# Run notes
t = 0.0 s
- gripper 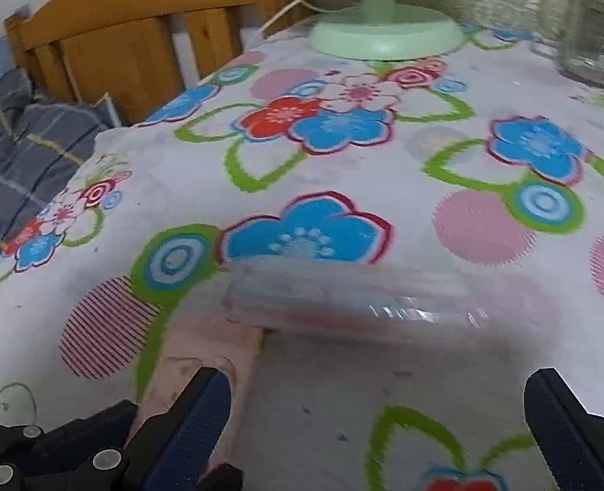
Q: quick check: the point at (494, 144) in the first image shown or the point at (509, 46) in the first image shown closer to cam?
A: The point at (494, 144) in the first image shown sits closer.
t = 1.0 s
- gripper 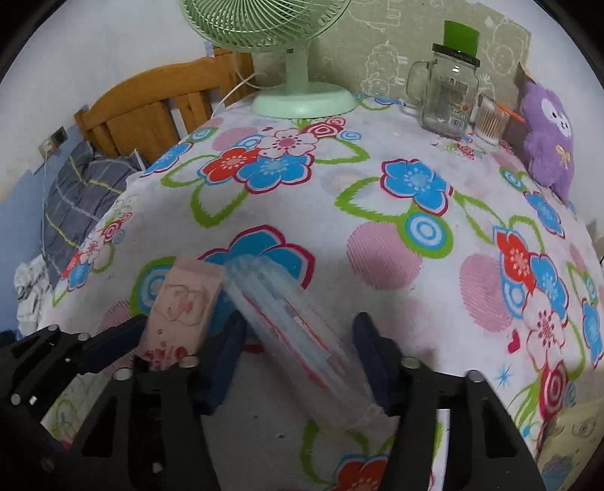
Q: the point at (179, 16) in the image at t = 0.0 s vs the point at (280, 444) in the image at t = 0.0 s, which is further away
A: The point at (179, 16) in the image at t = 0.0 s is the farther one.
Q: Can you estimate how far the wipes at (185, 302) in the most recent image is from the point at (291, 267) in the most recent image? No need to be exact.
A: About 7 centimetres, straight-line.
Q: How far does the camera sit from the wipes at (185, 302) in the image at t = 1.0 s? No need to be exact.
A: The camera is 12 centimetres from the wipes at (185, 302) in the image at t = 1.0 s.
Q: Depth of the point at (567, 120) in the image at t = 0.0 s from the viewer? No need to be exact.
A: 26 centimetres or so.
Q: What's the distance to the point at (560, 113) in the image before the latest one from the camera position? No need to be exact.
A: Estimated at 27 centimetres.
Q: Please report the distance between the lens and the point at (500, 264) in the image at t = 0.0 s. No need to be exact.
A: 18 centimetres or so.
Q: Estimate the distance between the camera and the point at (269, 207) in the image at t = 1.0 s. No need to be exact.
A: Estimated at 18 centimetres.
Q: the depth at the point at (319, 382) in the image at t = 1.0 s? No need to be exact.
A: About 11 centimetres.
